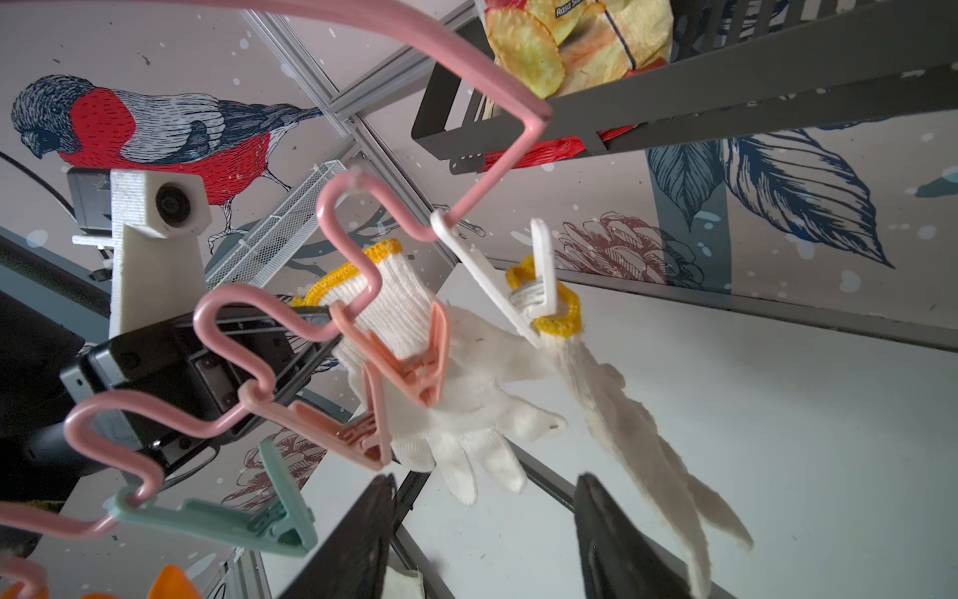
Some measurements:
The approach depth from the fingertips to the yellow cuff at pixel 327,285 is about 88 millimeters.
To point right at the yellow cuff at pixel 327,285, I need to shift 77 millimeters to the left and 18 millimeters up.
